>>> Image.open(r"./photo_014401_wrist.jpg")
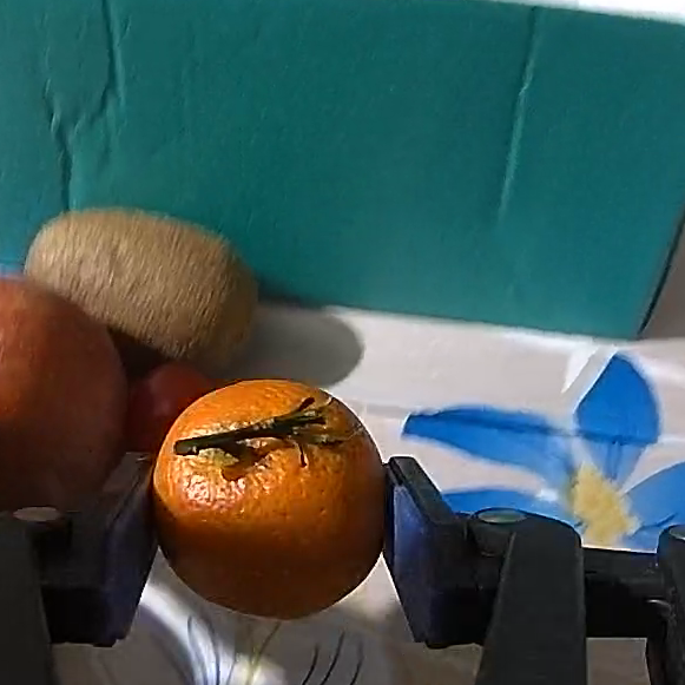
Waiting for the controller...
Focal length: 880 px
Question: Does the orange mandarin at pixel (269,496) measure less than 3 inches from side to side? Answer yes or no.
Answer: Yes.

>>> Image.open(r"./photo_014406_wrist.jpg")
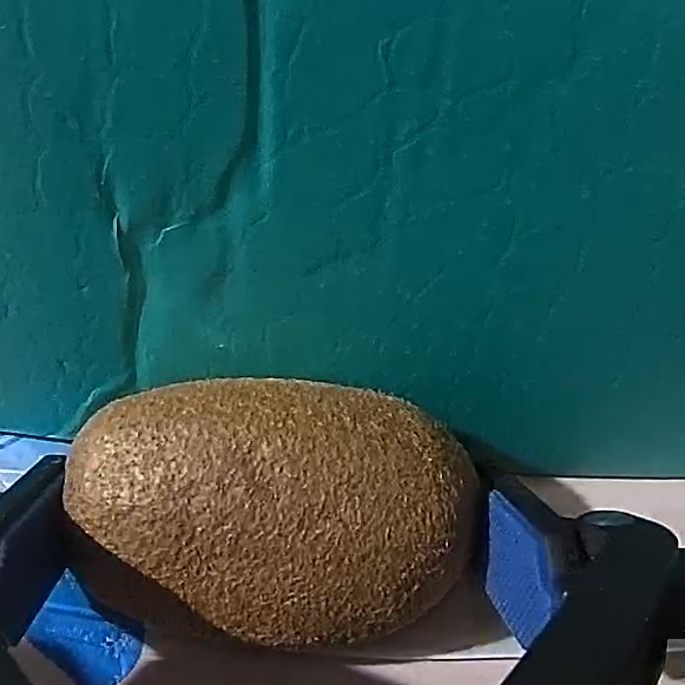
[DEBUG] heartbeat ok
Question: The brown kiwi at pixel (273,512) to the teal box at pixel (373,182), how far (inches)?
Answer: 1.9 inches.

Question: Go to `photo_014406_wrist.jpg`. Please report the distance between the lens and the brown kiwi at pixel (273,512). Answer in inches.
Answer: 4.8 inches.

